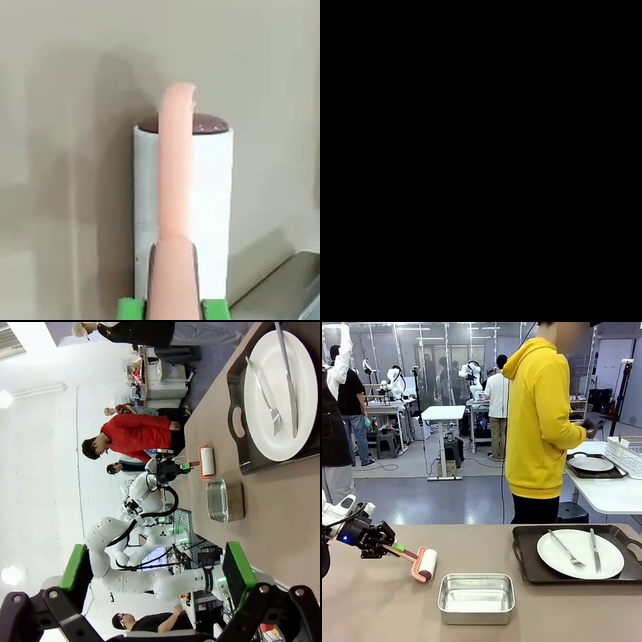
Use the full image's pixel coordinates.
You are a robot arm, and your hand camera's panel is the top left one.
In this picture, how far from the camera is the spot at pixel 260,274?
38.7 centimeters
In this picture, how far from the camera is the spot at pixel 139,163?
21.0 centimeters
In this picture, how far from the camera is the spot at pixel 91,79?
20.6 centimeters
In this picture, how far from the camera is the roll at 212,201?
19.7 centimeters
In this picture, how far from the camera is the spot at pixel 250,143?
33.6 centimeters
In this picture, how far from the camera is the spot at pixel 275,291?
36.7 centimeters
